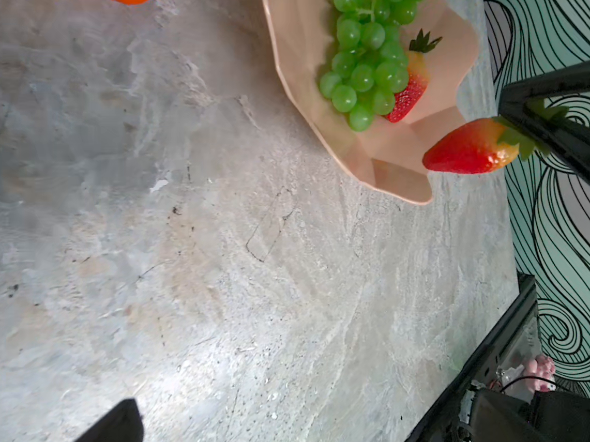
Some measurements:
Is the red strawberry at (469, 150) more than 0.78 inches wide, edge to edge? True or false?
true
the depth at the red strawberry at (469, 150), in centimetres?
21.6
